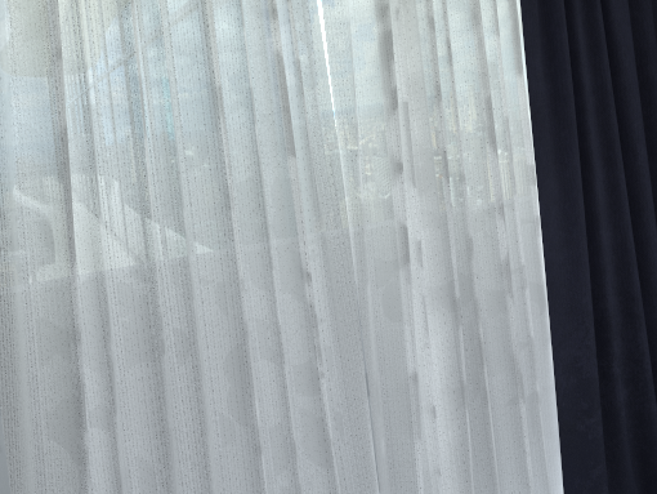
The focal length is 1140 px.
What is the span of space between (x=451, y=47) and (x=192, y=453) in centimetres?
160

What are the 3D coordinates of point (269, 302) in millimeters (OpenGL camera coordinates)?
(-156, -147, -3118)

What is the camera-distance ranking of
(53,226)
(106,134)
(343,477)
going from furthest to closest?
(343,477), (106,134), (53,226)

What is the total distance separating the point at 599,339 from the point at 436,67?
1.30 m

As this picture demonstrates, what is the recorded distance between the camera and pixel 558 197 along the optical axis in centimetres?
403

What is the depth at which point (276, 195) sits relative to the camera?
10.4 ft

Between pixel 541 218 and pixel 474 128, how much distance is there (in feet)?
1.45

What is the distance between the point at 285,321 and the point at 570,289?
50.9 inches

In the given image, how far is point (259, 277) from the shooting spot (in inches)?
123

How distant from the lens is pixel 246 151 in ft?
10.1

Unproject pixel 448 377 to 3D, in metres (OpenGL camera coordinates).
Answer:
(0.38, -0.41, -3.61)

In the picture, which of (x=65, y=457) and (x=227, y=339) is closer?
(x=65, y=457)

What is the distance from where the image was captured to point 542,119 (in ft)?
13.0

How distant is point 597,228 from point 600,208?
8 centimetres

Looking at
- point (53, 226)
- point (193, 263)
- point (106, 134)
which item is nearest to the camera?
point (53, 226)

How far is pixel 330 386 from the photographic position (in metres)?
3.30

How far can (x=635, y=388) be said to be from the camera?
4296mm

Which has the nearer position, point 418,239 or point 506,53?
point 418,239

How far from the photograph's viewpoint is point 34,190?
2681 mm

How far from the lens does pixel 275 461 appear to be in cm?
316

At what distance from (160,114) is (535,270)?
63.4 inches

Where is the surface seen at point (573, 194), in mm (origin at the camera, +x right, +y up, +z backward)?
(882, 189, -4038)

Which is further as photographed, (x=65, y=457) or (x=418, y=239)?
(x=418, y=239)
